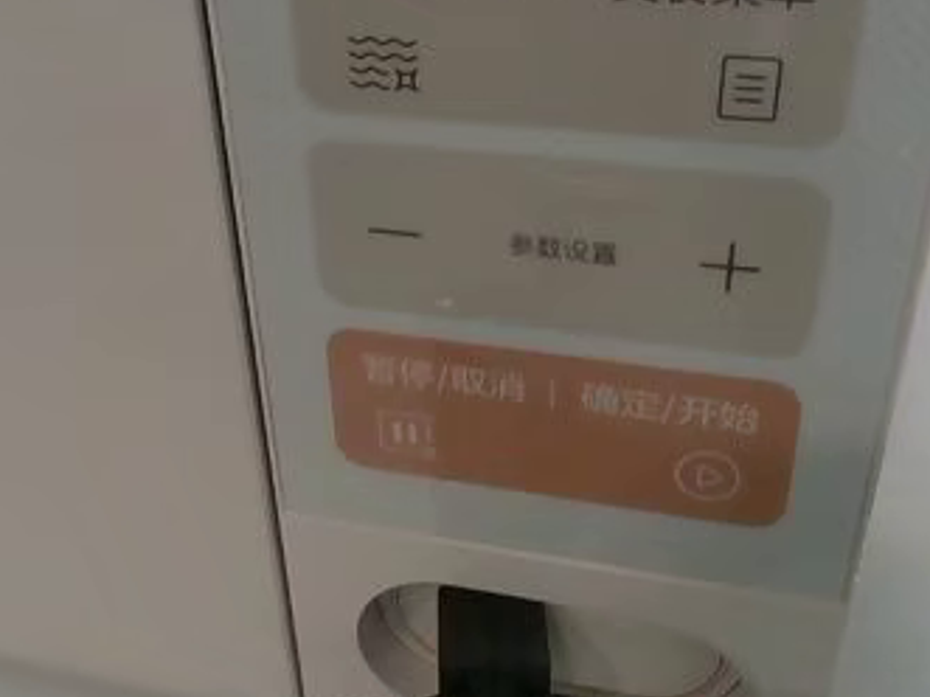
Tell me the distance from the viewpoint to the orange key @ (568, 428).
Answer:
13.8 cm
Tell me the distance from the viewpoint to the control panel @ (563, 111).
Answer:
11.7 cm
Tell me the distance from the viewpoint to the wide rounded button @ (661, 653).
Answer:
16.4 cm
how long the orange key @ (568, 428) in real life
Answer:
5.8 cm
